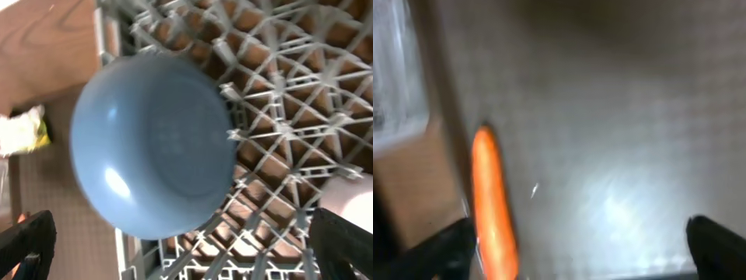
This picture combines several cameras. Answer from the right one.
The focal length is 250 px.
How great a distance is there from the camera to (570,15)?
18.9 cm

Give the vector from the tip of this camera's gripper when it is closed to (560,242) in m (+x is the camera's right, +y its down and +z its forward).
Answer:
(-0.006, 0.062, 0.143)

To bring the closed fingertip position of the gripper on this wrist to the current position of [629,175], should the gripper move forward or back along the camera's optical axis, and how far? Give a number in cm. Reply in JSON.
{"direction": "forward", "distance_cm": 12.0}

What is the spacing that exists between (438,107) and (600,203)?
0.159 metres

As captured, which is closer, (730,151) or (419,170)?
(730,151)

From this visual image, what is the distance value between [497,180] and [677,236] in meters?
0.171

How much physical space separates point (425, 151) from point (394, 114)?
0.160ft

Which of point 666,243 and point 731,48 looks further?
point 666,243

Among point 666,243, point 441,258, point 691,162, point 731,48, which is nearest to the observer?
point 441,258

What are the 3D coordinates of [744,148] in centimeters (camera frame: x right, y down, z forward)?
(15.7, 0.8, 19.9)

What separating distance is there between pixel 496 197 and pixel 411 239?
103mm

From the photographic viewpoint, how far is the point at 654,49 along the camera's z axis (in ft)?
0.618

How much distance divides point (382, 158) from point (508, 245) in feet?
0.443

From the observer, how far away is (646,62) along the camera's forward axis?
191 millimetres

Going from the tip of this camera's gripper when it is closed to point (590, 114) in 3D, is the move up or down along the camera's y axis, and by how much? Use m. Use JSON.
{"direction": "up", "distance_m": 0.055}

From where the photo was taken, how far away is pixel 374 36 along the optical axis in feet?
0.546

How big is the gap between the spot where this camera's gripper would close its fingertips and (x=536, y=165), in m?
0.129

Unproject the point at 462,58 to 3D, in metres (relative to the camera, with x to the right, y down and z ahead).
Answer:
(-0.076, -0.064, 0.205)

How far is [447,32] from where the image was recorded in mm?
201

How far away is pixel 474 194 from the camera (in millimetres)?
229

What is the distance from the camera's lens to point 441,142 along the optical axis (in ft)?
0.733

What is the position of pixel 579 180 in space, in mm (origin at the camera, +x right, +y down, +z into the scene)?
(18, 35, 220)

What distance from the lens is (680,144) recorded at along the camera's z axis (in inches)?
8.02

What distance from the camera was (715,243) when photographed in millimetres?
71

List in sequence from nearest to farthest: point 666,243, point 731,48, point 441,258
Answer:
point 441,258, point 731,48, point 666,243

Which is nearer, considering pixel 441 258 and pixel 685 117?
pixel 441 258

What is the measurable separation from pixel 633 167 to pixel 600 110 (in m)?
0.057
